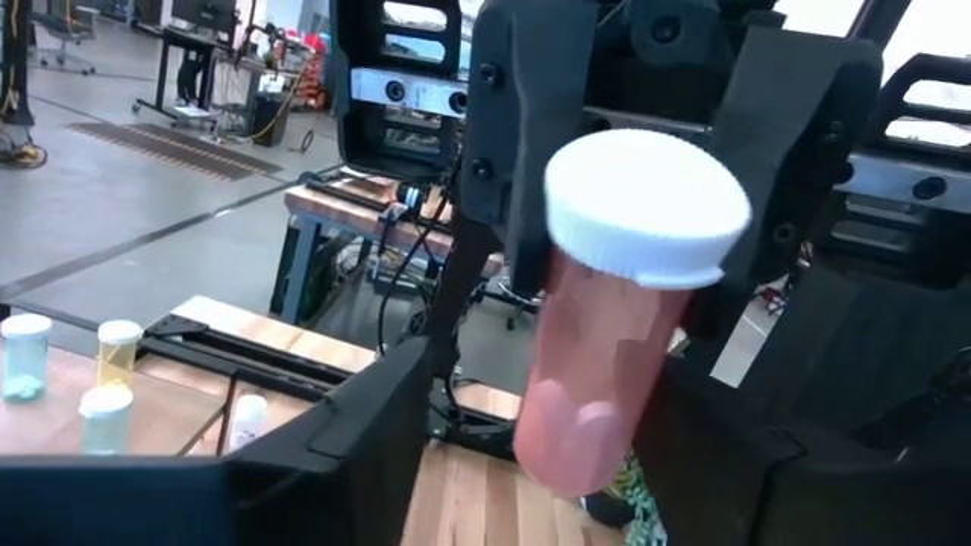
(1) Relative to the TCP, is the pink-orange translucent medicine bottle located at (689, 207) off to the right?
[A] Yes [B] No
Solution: [A] Yes
